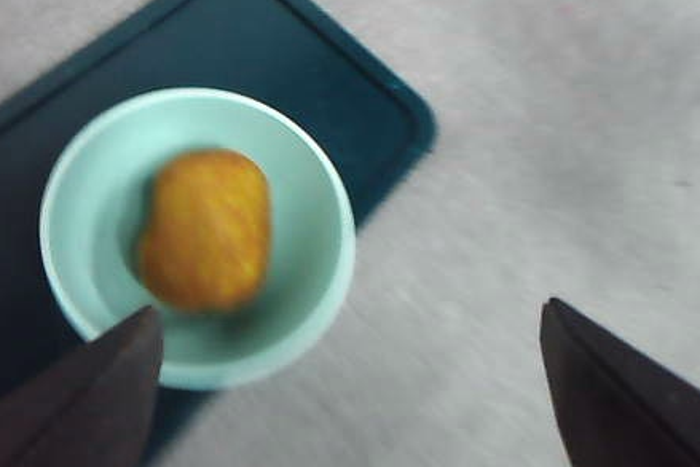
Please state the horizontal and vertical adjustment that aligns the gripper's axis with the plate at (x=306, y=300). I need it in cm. Aligning the claw with the plate at (x=306, y=300) in the gripper frame takes 2.1 cm to the left and 9.5 cm down.
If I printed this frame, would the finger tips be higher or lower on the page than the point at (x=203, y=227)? The finger tips are lower in the frame.
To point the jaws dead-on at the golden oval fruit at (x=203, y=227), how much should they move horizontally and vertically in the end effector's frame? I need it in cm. It's 6.4 cm to the left and 6.5 cm down in the gripper's frame.
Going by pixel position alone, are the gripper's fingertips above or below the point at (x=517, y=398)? In the picture, the gripper's fingertips are above the point at (x=517, y=398).
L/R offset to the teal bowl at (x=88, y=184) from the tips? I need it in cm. 11.3 cm to the left, more or less.
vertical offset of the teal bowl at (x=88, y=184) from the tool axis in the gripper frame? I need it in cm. It's 4.9 cm down in the gripper's frame.
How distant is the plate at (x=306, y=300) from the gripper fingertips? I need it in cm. Estimated at 18.5 cm.
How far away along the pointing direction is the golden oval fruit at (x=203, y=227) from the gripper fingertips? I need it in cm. The golden oval fruit at (x=203, y=227) is 16.6 cm ahead.
